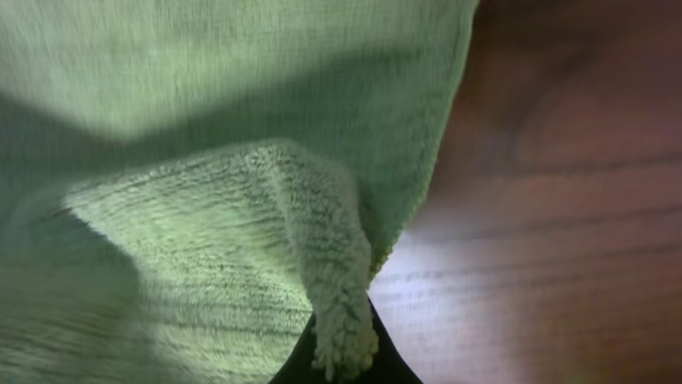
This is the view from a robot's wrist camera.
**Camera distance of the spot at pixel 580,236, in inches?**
Roughly 5.8in

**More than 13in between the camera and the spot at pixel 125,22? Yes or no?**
No

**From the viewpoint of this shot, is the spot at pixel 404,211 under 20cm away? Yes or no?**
Yes

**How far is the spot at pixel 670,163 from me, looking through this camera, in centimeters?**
Roughly 13.2cm

